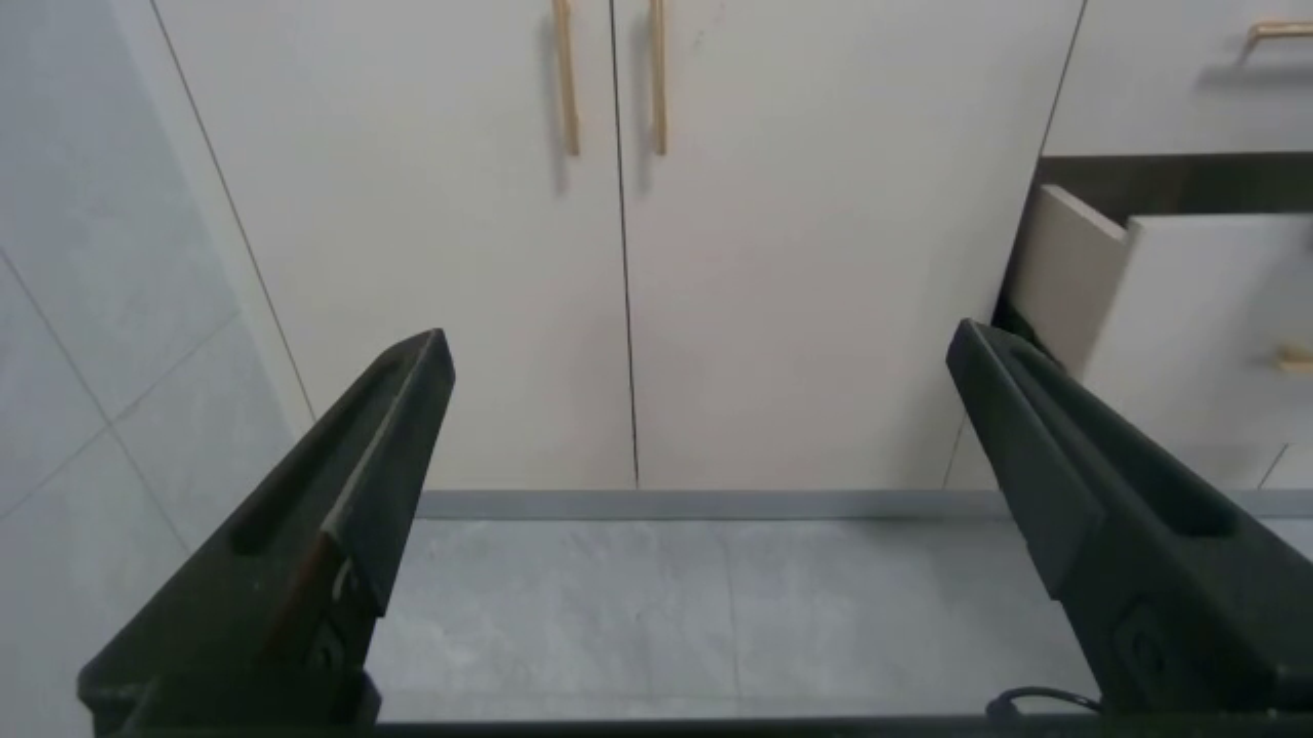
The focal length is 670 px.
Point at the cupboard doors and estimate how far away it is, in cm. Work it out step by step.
Location: (614, 226)
Edge pixels: (250, 252), (619, 233)
Apparent span = sqrt((619 - 250)**2 + (252 - 233)**2) = 369 px
True span ~ 39.5 cm
Depth = focal length * true span / apparent span = 670 * 39.5 / 369 = 71.7 cm
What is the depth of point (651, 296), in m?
0.751
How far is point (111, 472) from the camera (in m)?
0.579
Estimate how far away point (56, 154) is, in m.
0.526
